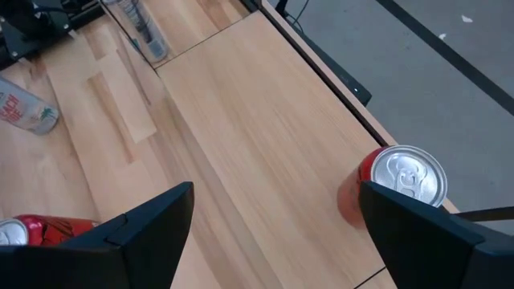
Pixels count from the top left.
Ignoring sideways offset, the red cola can at 33,229 is ahead of the fingertips along the gripper's axis by 0.125 metres.
Per the wrist feed, pointing the jaws at the red cola can at 33,229 needs a move down.
The left/right displacement of the red cola can at 33,229 relative to the tool tip is 0.241 metres to the left.
